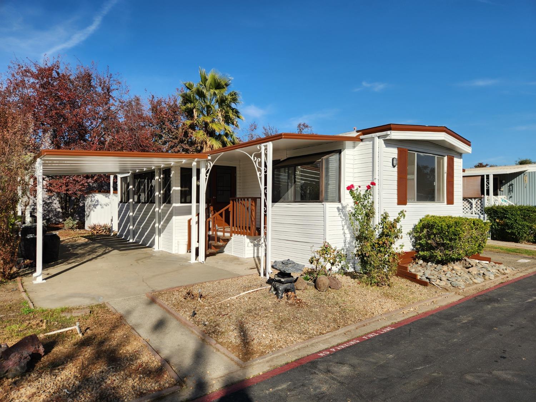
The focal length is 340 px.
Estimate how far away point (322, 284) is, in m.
6.117
